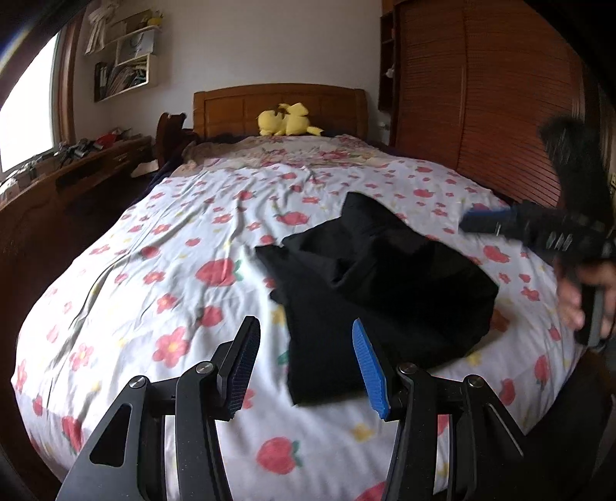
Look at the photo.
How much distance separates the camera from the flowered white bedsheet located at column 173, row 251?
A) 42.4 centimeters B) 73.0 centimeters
A)
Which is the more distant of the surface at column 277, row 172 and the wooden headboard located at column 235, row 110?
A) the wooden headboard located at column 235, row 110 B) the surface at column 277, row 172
A)
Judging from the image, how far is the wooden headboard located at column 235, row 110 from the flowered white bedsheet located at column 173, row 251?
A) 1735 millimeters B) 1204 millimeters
A)
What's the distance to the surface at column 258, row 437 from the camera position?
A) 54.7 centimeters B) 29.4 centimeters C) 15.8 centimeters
C)
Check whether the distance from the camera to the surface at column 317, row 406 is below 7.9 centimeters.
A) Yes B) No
B)
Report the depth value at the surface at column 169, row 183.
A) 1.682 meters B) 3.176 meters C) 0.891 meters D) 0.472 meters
C)
